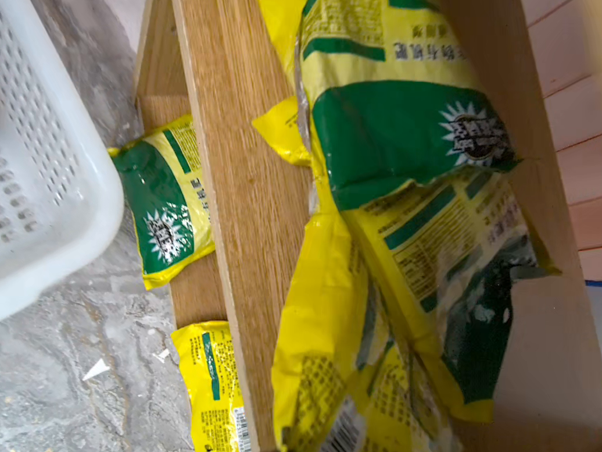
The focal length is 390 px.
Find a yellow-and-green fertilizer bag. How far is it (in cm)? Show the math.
Pixel: (158, 163)
Endpoints: (150, 132), (185, 266)
Span in pixels = sqrt((185 - 150)^2 + (266 - 132)^2) = 138 px
True span: about 10.1 cm
Depth = focal length * true span / span in pixels = 390 * 10.1 / 138 = 28.5 cm
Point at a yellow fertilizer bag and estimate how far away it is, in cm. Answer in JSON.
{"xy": [204, 342], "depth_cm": 29.8}
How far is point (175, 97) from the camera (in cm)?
32.8
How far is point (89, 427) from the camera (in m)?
0.287
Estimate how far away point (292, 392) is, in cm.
8.7
